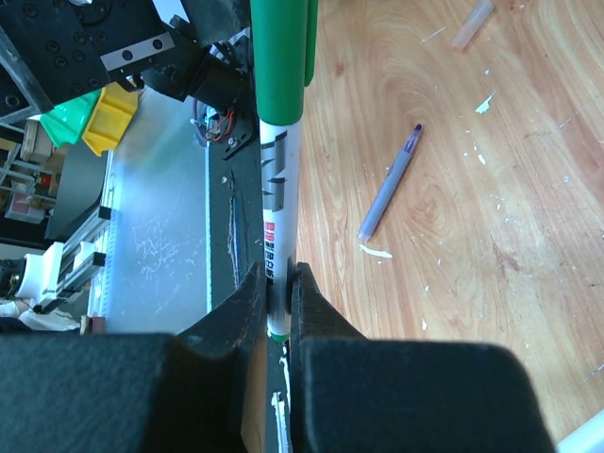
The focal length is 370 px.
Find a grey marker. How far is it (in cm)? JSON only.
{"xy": [394, 174], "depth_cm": 30.1}
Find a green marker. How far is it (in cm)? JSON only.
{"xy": [284, 24], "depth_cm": 7.2}
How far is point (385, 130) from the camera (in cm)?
33.0
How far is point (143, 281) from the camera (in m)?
0.605
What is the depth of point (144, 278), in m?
0.607
